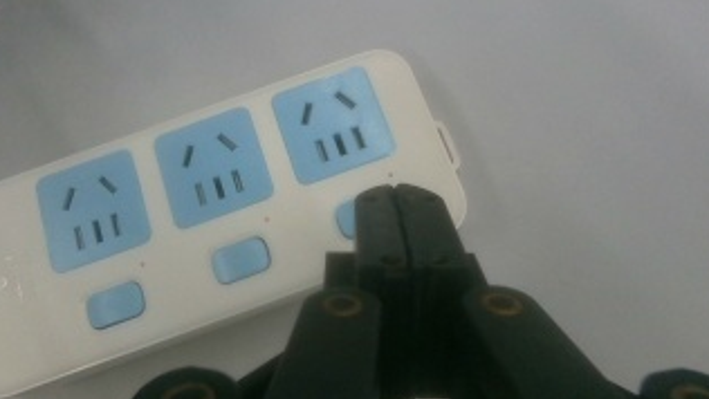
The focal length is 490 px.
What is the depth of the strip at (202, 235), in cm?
16.3
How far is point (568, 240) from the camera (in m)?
0.179
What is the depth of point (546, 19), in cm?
19.9
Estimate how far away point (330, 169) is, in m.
0.158
